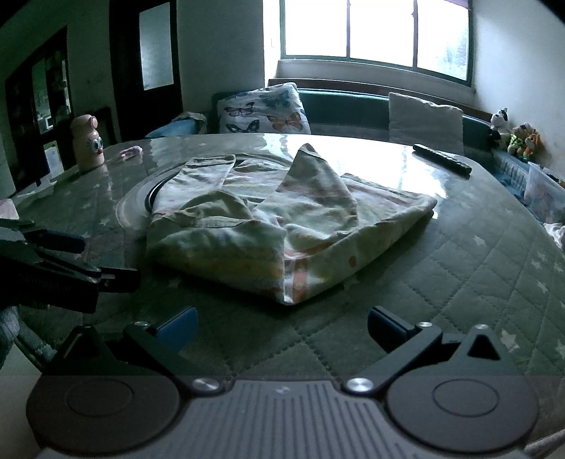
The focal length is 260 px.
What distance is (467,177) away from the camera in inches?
18.29

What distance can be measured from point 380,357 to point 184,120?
6.309ft

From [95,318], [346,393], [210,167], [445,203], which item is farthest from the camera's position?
[210,167]

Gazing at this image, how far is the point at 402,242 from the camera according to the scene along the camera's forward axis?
278 millimetres

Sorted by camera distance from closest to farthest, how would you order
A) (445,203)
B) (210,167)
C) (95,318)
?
1. (95,318)
2. (445,203)
3. (210,167)

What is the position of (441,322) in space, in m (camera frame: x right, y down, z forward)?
(0.136, 0.066, 0.187)

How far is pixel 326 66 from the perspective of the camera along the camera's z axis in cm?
214.9

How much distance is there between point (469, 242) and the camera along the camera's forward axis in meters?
0.28

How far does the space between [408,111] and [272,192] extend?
5.634ft

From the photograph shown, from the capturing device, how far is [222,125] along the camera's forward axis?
164.4 centimetres

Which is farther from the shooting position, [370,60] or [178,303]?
[370,60]

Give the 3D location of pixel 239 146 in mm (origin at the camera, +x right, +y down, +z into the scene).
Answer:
(-99, -230, 583)

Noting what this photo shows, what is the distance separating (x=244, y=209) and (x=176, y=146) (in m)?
0.48

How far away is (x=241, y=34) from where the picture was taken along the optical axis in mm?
1605

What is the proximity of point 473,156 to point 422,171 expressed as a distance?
1.73m

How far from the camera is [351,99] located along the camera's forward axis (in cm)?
167.1

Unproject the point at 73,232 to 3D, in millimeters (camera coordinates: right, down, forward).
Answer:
(-318, -19, 309)

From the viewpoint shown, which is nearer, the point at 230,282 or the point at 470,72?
the point at 230,282

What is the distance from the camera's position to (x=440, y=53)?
182.6 centimetres

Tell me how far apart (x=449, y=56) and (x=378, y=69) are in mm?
895

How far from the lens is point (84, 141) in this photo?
1.658ft

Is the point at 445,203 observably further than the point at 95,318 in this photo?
Yes

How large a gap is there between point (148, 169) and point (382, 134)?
5.739ft
